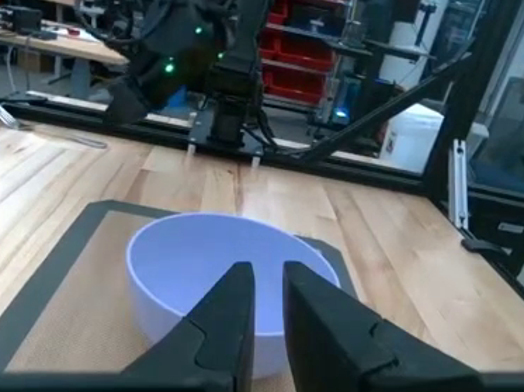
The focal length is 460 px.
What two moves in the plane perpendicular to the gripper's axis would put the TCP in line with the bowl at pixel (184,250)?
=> Move 4.8 cm left and 10.4 cm down.
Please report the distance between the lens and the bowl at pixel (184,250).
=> The camera is 36.9 cm from the bowl.
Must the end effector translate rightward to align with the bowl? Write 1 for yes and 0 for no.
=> 0
